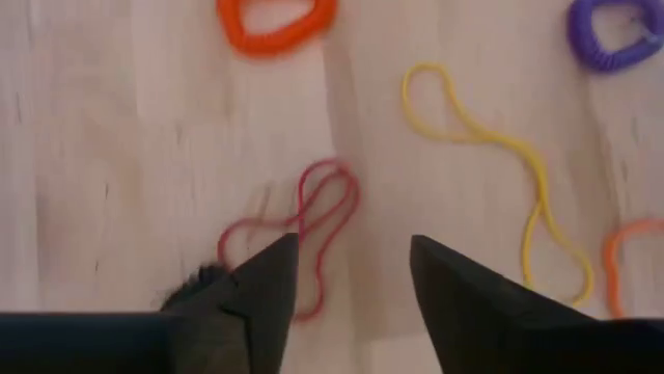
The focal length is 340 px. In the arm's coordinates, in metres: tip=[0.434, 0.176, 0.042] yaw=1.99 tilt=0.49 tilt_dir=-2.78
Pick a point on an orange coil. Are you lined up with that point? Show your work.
Orange coil: pixel (275, 24)
Spot straight below the gripper: (347, 241)
Gap right in the picture ≈ -0.037 m
Gap up in the picture ≈ 0.107 m
Picture right, in the arm's axes = (cos(yaw), sin(yaw)) = (cos(1.99), sin(1.99)) = (-0.407, 0.913)
Picture up, in the arm's axes = (-sin(yaw), cos(yaw)) = (-0.913, -0.407)
Move = gap right * picture right + gap up * picture up = -0.037 * (-0.407, 0.913) + 0.107 * (-0.913, -0.407) = (-0.083, -0.077) m
New position = tip + move = (0.434, 0.176) + (-0.083, -0.077) = (0.351, 0.099) m
Distance to move = sqrt((-0.083)^2 + (-0.077)^2) = 0.113 m
Lined up (within 0.02 m)? 0.113 >= 0.02, so no
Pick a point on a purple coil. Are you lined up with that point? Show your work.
Purple coil: pixel (612, 32)
Spot straight below the gripper: (347, 241)
Gap right in the picture ≈ 0.144 m
Gap up in the picture ≈ 0.112 m
Picture right, in the arm's axes = (cos(yaw), sin(yaw)) = (cos(1.99), sin(1.99)) = (-0.407, 0.913)
Picture up, in the arm's axes = (-sin(yaw), cos(yaw)) = (-0.913, -0.407)
Move = gap right * picture right + gap up * picture up = 0.144 * (-0.407, 0.913) + 0.112 * (-0.913, -0.407) = (-0.161, 0.086) m
New position = tip + move = (0.434, 0.176) + (-0.161, 0.086) = (0.273, 0.262) m
Distance to move = sqrt((-0.161)^2 + 0.086^2) = 0.183 m
Lined up (within 0.02 m)? 0.183 >= 0.02, so no
